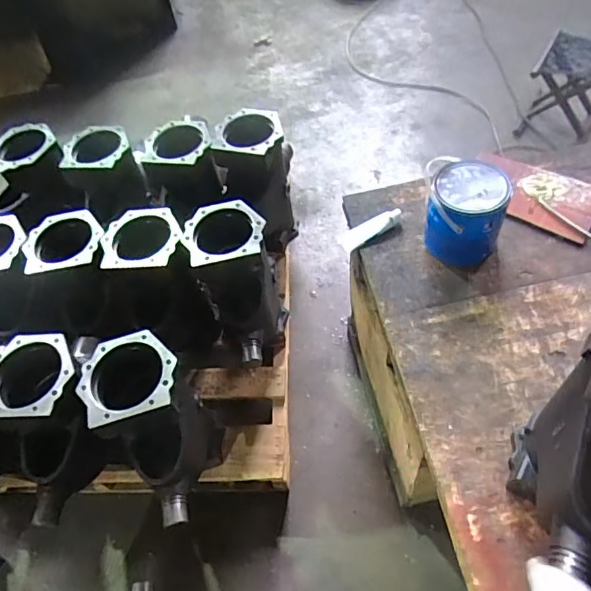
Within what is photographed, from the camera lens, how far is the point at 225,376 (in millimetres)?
1362

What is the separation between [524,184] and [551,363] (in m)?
0.420

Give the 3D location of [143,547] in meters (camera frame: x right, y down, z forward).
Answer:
(-0.400, 0.664, 1.296)

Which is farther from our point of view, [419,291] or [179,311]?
[179,311]

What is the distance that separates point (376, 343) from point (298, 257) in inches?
27.03

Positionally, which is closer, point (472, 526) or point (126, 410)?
point (472, 526)

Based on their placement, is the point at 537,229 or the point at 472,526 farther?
the point at 537,229

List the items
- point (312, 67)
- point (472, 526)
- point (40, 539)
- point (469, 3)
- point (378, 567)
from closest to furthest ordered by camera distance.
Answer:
point (472, 526) → point (378, 567) → point (40, 539) → point (469, 3) → point (312, 67)

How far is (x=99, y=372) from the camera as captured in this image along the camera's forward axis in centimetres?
101.0

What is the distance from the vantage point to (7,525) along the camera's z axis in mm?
1341

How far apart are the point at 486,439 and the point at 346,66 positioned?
2.131 meters

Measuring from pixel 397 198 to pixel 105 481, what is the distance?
102.3cm

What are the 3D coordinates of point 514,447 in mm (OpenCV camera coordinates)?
(362, 251, 814)

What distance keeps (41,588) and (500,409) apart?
117.9 centimetres

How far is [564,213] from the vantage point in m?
1.046

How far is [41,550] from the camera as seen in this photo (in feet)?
4.184

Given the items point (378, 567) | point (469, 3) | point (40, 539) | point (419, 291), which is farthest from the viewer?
point (469, 3)

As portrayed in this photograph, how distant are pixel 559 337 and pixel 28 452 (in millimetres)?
1072

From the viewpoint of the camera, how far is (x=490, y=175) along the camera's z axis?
3.097 feet

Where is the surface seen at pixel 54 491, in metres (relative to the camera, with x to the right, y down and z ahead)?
(-0.510, 0.414, 1.043)

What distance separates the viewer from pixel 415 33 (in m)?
2.309

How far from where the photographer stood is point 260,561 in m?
1.210

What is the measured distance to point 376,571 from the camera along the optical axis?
3.809 ft
